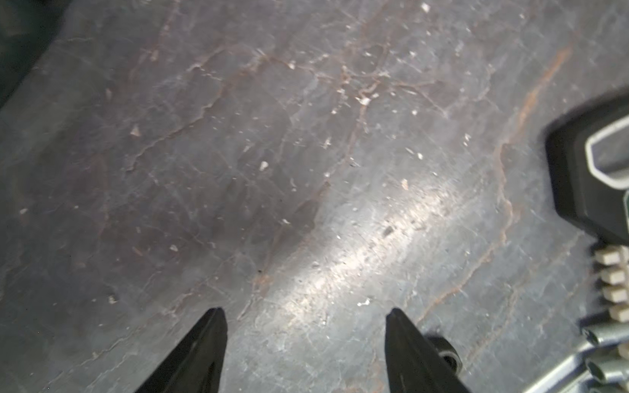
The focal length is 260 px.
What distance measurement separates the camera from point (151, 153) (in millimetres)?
144

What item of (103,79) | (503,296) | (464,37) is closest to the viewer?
(103,79)

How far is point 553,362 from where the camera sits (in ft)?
0.621

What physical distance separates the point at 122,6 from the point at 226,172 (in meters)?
0.104

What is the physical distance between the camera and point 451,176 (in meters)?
0.166

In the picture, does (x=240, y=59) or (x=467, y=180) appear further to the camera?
(x=467, y=180)

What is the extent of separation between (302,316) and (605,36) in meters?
0.256

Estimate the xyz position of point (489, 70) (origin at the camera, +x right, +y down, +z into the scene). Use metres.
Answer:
(0.109, -0.074, 0.161)

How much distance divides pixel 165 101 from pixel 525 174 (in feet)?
0.749

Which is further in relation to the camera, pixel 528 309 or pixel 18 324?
pixel 528 309

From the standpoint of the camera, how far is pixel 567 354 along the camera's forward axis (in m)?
0.190

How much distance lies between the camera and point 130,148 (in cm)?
14.2

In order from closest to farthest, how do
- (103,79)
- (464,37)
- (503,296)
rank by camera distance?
(103,79) < (464,37) < (503,296)

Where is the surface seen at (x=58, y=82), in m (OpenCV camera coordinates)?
(-0.144, -0.060, 0.133)

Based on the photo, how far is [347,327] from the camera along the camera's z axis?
0.557ft

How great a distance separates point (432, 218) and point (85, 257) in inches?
8.37

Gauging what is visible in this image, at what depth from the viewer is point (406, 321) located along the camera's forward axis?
8.6 cm

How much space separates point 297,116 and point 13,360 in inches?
8.49

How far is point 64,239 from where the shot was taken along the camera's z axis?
14.4cm

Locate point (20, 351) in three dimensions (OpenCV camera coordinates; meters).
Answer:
(-0.174, 0.085, 0.149)

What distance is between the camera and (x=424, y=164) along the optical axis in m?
0.163

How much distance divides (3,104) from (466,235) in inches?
11.14

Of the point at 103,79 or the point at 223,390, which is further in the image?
the point at 223,390
